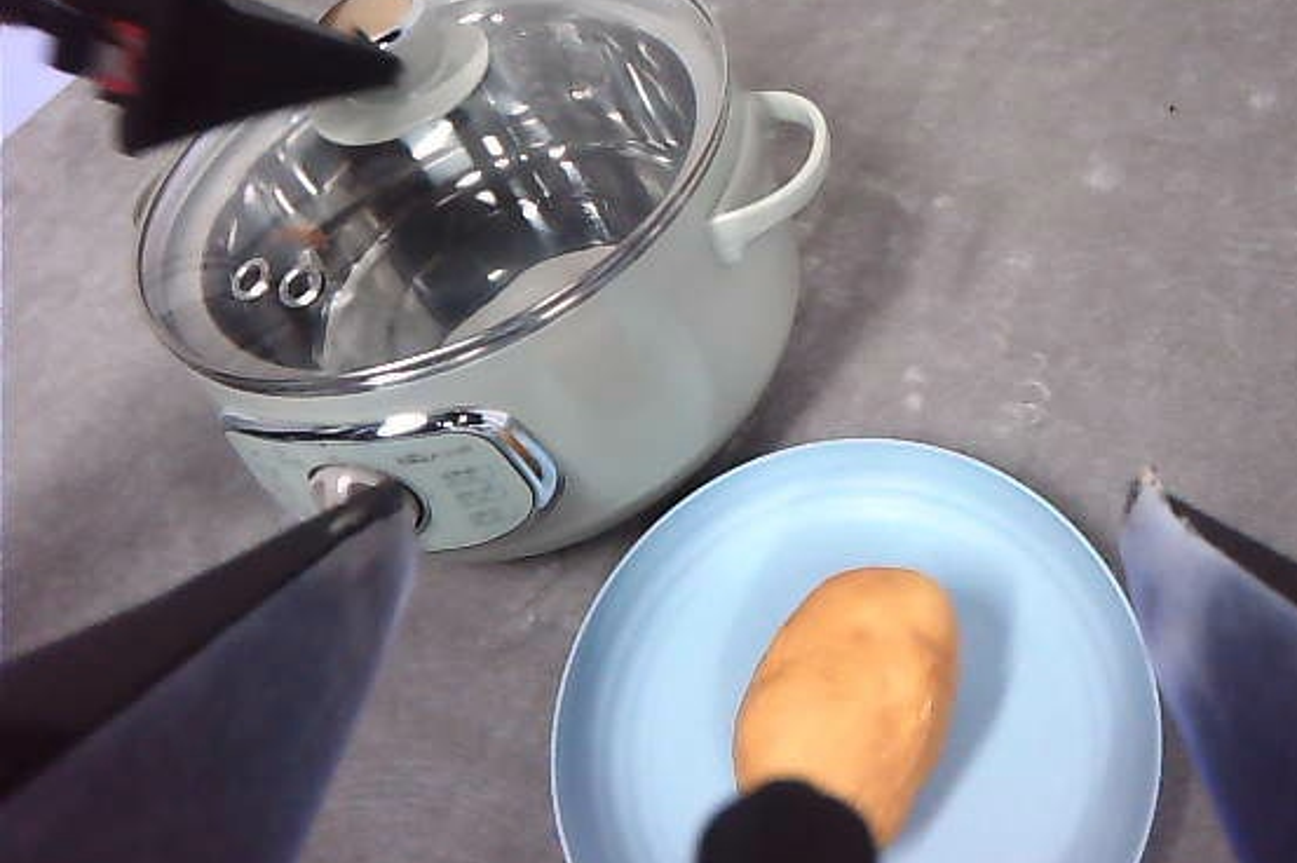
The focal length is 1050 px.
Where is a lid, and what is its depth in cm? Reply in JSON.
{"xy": [383, 235], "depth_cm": 47.4}
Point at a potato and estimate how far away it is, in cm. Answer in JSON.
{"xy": [847, 704], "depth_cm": 31.1}
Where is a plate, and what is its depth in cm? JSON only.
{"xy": [1044, 777], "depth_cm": 7.0}
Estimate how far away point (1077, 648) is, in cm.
35.4
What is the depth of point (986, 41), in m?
0.59
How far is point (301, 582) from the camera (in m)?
0.09
